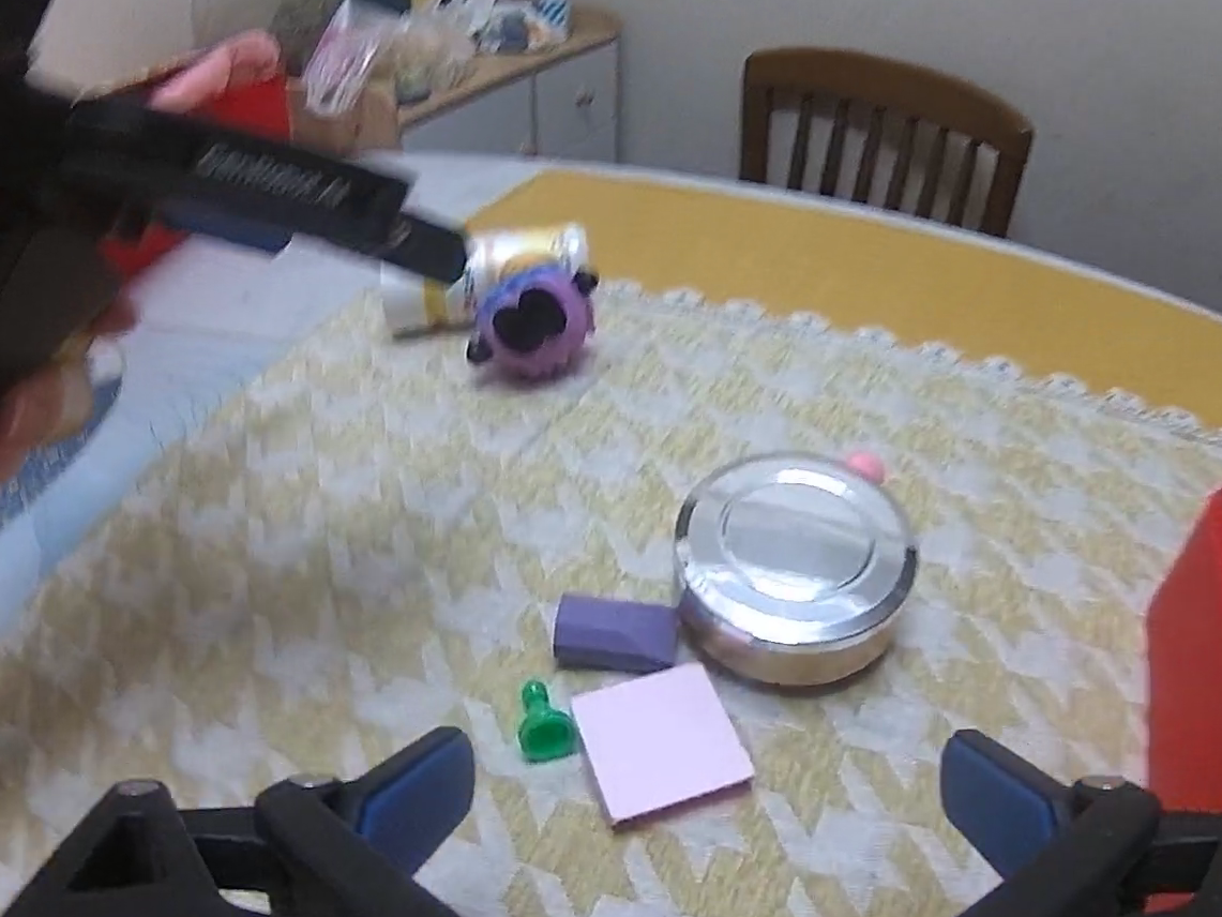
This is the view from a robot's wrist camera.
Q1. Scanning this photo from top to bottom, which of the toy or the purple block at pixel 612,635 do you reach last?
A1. the purple block

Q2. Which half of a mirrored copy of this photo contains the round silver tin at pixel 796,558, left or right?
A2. left

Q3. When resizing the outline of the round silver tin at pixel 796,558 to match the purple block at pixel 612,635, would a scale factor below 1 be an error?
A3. no

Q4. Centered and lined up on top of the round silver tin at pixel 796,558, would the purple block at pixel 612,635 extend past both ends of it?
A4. no

